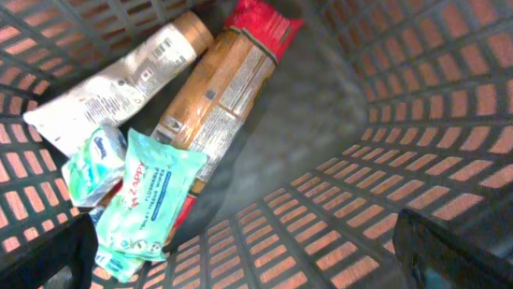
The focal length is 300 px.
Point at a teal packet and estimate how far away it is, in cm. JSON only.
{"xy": [141, 211], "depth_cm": 28.7}
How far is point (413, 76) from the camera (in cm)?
29.4
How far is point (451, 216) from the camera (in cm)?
17.2
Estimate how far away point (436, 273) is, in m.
0.08
